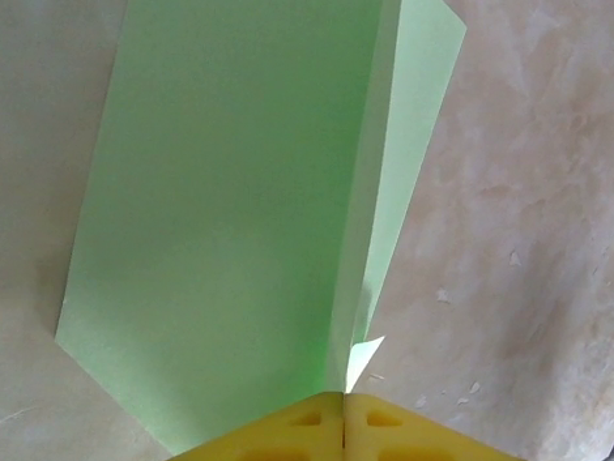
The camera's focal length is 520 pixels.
Does the spot at (x=13, y=52) or the spot at (x=534, y=35) sit farther from the camera? Return JSON.
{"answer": "spot at (x=534, y=35)"}
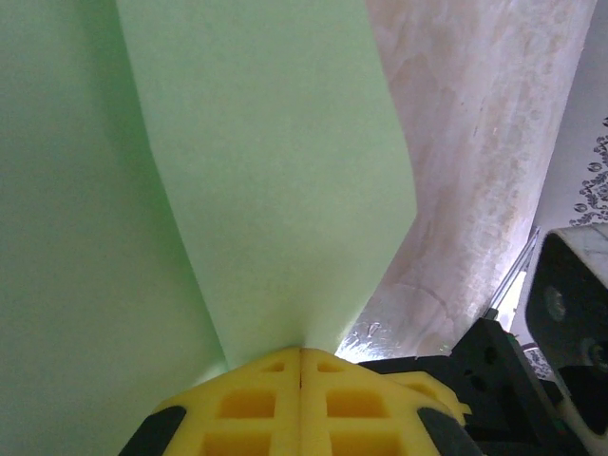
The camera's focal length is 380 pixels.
Does the spot at (x=387, y=344) or the spot at (x=117, y=374) sit farther from the camera? Return JSON.
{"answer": "spot at (x=387, y=344)"}
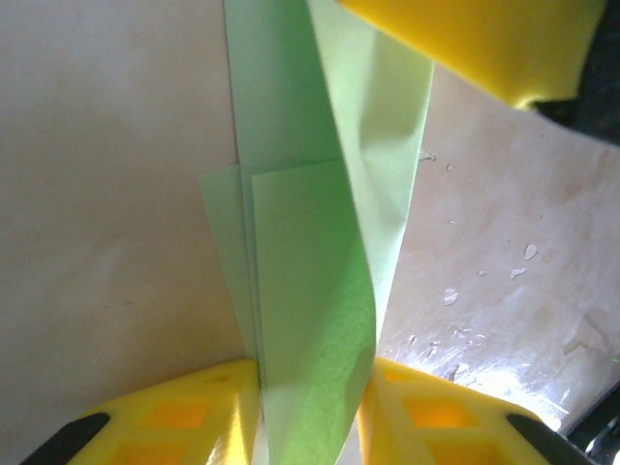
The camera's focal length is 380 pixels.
Does the spot at (x=471, y=139) or the spot at (x=201, y=284) sit farther from the camera? Return JSON.
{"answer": "spot at (x=471, y=139)"}
